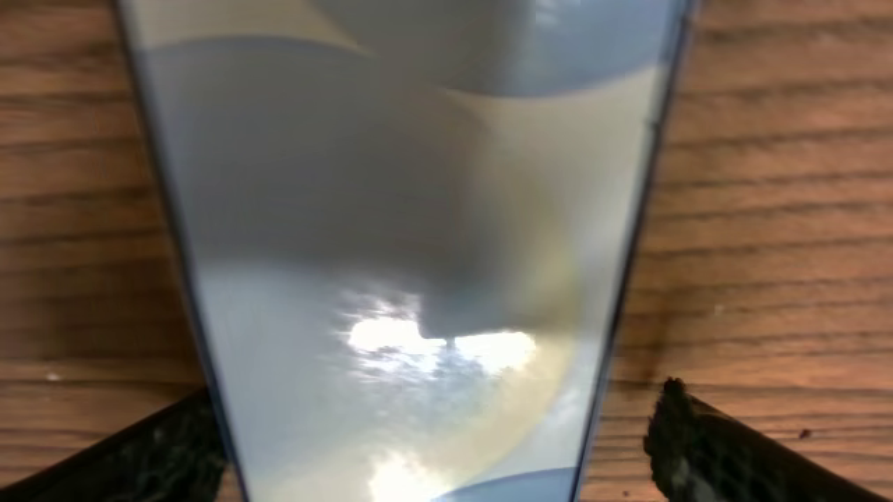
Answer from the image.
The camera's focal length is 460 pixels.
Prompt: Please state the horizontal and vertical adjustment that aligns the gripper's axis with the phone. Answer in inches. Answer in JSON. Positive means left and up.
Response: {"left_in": 0.2, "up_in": 2.2}

